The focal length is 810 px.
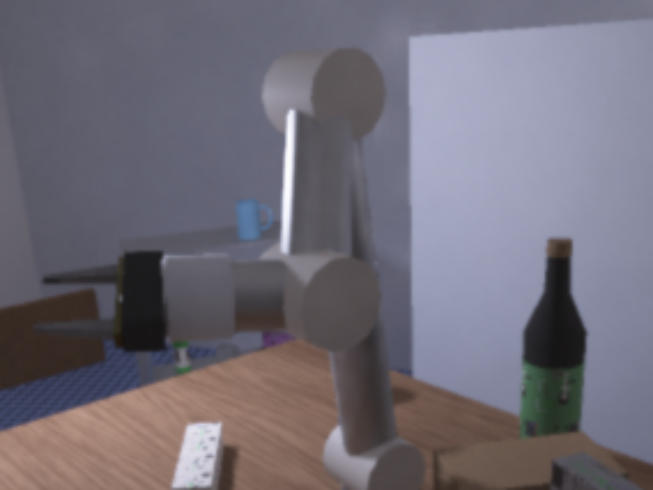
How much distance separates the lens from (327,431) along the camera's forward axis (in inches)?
46.22

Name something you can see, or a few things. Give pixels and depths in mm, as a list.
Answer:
- bottle (552, 353): 973 mm

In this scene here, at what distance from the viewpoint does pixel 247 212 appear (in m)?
2.320

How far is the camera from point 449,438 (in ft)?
3.719

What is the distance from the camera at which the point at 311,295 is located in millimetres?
640

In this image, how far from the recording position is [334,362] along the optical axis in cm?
82.7

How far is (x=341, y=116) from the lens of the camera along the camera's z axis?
734mm

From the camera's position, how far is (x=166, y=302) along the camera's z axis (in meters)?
0.638
